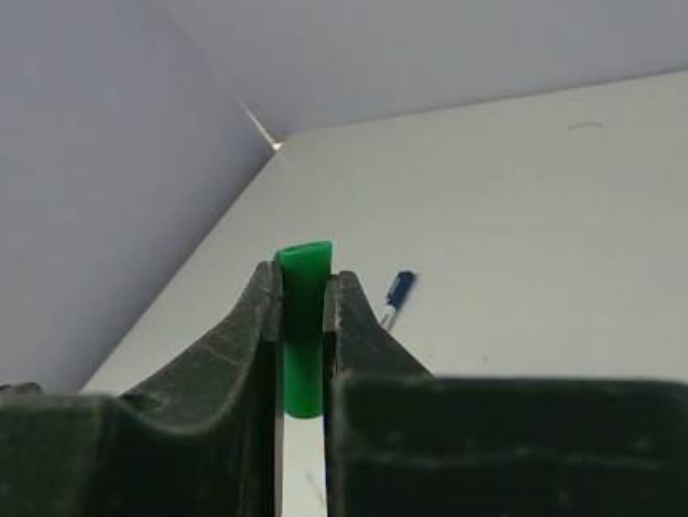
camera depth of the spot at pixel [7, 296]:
30.9 in
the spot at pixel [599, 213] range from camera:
21.2 in
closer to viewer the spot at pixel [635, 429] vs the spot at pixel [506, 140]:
The spot at pixel [635, 429]
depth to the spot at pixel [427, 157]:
29.4 in
